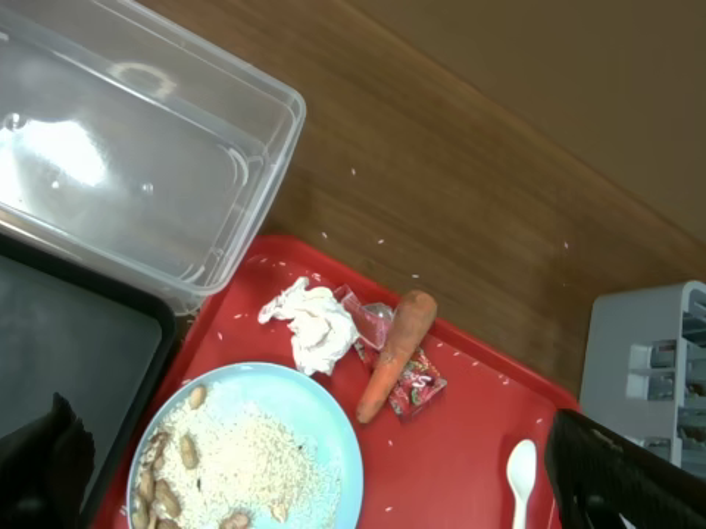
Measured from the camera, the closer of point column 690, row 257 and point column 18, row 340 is point column 18, row 340.
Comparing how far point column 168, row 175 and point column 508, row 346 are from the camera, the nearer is point column 168, row 175.
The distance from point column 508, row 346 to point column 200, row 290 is 13.6 in.
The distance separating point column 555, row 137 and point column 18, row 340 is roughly 24.7 in.
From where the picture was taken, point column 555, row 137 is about 24.8 in away.
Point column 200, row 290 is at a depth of 12.3 in.
